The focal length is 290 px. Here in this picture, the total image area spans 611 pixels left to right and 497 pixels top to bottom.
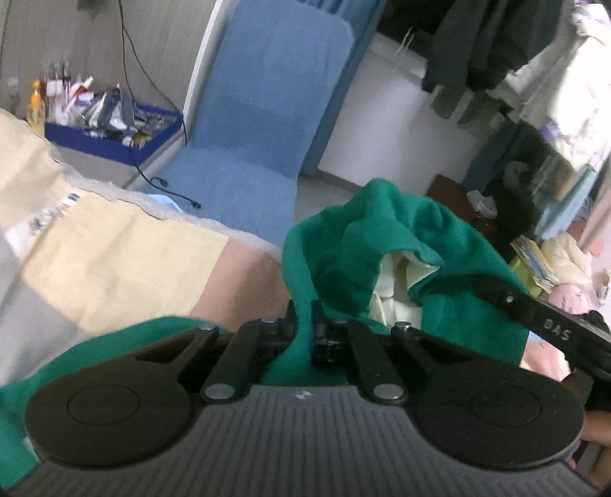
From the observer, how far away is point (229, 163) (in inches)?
32.46

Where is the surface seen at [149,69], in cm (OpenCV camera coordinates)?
(-46.9, -51.0, 64.2)

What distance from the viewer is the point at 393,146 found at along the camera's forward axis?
6.174 feet

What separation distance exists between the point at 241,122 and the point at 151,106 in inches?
11.64

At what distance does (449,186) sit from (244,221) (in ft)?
5.82

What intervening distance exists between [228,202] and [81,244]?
1.572 ft

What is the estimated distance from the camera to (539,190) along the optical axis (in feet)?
3.71

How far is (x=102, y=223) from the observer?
0.835ft

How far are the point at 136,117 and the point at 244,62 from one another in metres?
0.35

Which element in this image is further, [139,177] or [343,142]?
[343,142]

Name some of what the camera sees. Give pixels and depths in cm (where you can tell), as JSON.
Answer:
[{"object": "blue padded chair", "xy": [267, 114], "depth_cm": 78.1}, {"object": "green hoodie", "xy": [386, 237]}, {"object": "patchwork bedspread", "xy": [114, 252], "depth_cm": 24.2}]

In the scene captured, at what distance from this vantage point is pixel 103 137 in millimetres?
528

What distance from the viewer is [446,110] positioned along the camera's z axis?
1.42 metres

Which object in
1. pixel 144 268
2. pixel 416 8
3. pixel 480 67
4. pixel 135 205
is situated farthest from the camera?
pixel 416 8

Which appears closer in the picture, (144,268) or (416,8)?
(144,268)

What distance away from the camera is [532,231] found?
123.4 centimetres

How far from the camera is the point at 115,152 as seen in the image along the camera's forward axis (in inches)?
20.74

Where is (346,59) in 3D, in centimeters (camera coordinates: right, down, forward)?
(11.8, -52.9, 70.3)
